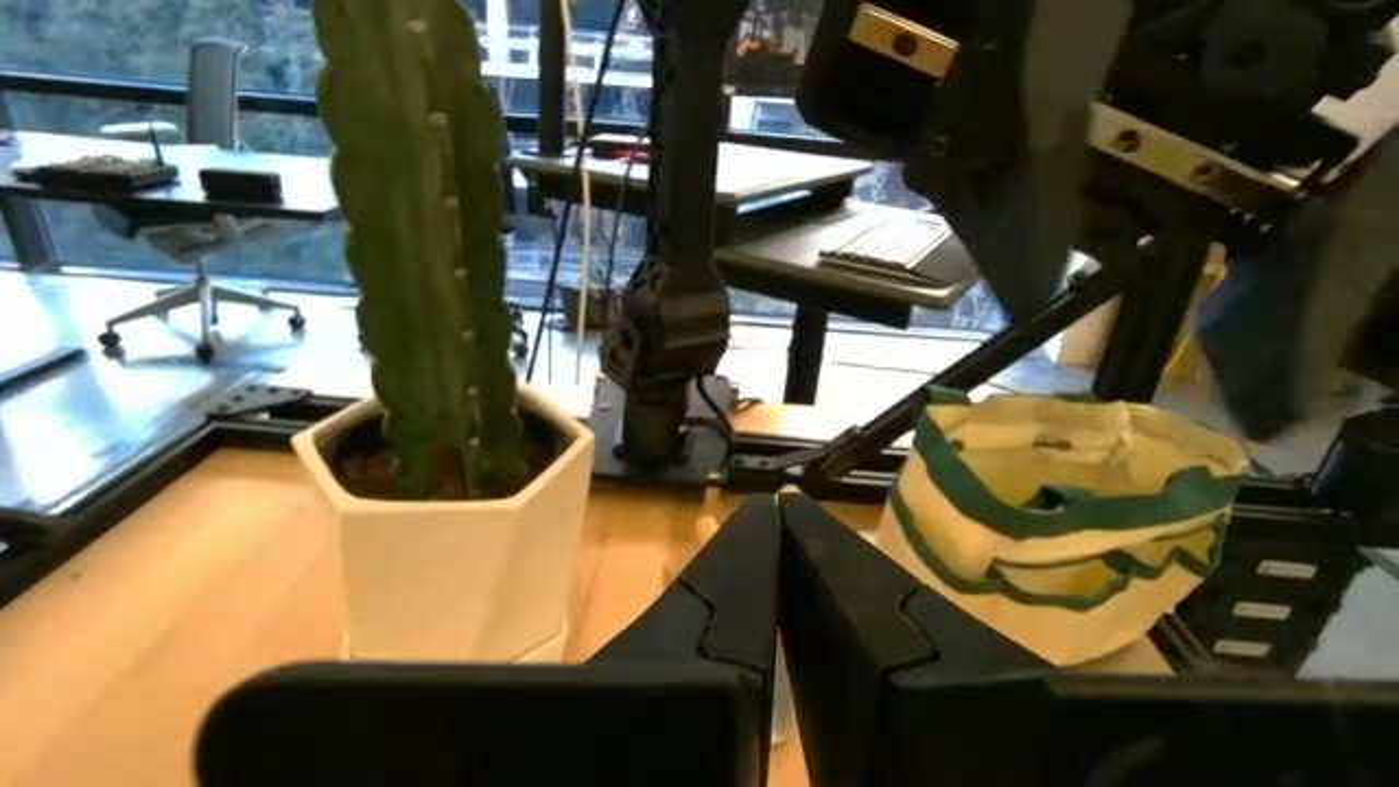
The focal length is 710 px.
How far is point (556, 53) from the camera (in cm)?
118.2
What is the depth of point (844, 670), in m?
0.069
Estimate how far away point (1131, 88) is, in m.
0.171
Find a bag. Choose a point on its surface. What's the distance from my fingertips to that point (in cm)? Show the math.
Where the fingertips would meet: pixel (771, 524), depth ≈ 11.0 cm
Bag: pixel (1061, 499), depth ≈ 35.1 cm
Forward = object depth - fingertip depth = 35.1 - 11.0 = 24.1 cm
Right of the fingertips ≈ 16.7 cm
Down from the fingertips ≈ 3.0 cm
Straight-line distance = √(forward² + right² + down²) = √(24.1² + 16.7² + 3.0²) = 29.5 cm
